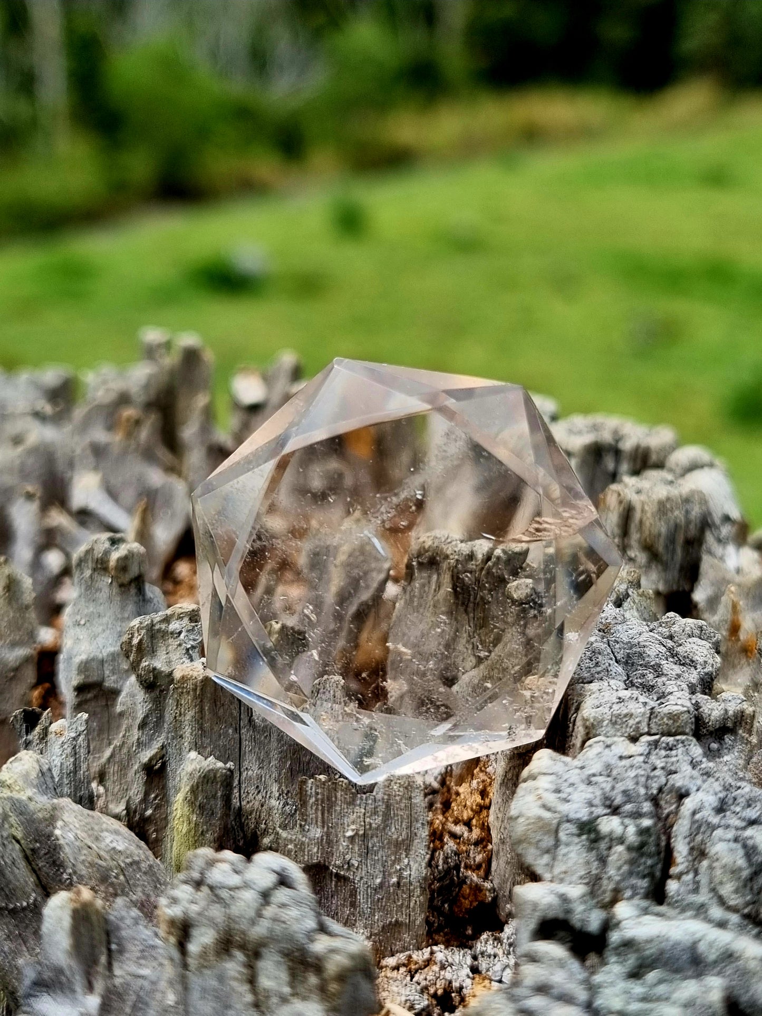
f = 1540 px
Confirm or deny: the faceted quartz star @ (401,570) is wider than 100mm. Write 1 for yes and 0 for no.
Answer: 0
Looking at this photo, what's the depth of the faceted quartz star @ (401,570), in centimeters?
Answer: ~20.9cm
